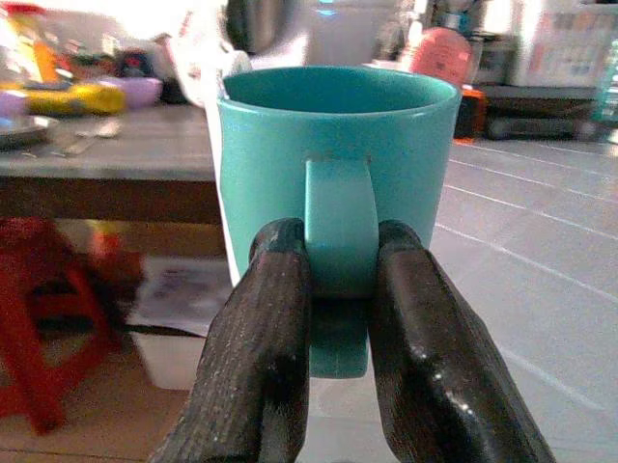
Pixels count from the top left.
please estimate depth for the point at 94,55 Close to 100.4cm.
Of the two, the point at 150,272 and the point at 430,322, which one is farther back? The point at 150,272, by depth.
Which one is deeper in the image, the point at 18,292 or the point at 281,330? The point at 18,292 sits farther back.
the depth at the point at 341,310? Estimated at 8.5cm.
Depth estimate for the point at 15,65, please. I'd estimate 107.1cm.
